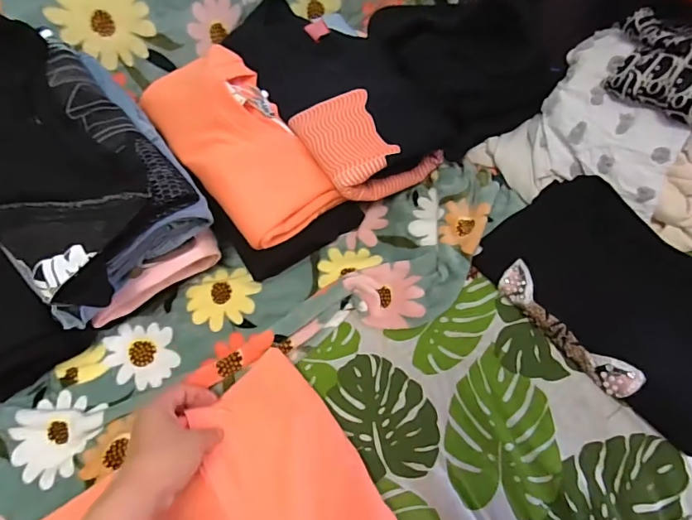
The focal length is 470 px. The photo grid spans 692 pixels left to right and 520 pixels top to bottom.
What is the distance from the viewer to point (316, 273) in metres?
0.623

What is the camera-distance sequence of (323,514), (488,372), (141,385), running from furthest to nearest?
(141,385), (488,372), (323,514)

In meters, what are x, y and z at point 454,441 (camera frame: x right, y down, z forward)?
(0.113, 0.189, 0.485)

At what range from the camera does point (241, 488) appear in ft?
1.593

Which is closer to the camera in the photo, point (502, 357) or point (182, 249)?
point (502, 357)

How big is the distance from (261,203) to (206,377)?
22.1 cm

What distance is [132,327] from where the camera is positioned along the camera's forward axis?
601 mm

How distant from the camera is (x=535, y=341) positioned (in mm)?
513

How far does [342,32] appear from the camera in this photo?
2.294ft

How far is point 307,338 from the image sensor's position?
574mm

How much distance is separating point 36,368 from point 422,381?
461mm

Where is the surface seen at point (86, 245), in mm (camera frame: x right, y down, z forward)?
(-244, -14, 437)

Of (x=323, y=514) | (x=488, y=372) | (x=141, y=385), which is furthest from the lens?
(x=141, y=385)

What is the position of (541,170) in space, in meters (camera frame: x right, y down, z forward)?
(0.258, -0.117, 0.613)

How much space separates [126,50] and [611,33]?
681mm

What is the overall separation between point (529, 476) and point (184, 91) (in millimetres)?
617

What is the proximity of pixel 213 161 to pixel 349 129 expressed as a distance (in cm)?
17.9

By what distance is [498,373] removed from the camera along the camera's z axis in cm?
50.7

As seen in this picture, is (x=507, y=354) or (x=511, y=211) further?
(x=511, y=211)

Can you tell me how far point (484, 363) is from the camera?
517 mm

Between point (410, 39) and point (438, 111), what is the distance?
14.8 centimetres

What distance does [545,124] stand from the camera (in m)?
0.616

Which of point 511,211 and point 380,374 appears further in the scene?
point 511,211
